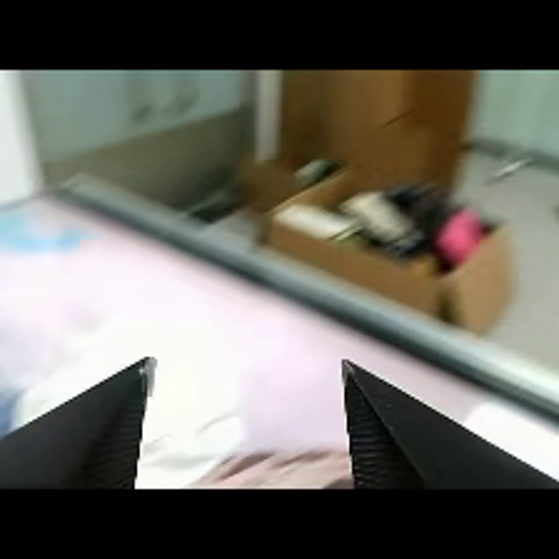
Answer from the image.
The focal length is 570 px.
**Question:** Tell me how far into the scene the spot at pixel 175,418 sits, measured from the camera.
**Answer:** Approximately 72.9 centimetres.

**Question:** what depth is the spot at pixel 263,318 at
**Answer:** 91.2 centimetres or so.

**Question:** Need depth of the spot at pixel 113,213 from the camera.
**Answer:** I'd say 118.8 centimetres.

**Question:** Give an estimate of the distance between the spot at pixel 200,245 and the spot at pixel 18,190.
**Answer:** I get 50.5 centimetres.

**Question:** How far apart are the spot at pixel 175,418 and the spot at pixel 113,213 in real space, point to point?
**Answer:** About 59.8 centimetres.

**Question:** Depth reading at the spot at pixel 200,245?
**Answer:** 106.8 centimetres.

